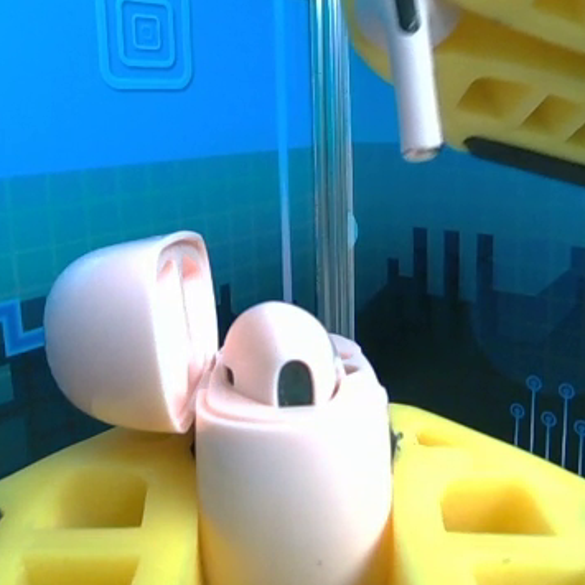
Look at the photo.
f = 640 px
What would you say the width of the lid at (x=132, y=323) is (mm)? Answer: About 20 millimetres
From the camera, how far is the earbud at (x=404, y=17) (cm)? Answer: About 8.8 centimetres
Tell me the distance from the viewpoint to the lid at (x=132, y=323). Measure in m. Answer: About 0.071 metres
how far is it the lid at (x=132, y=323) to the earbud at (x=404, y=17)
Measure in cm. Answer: About 5.4 centimetres
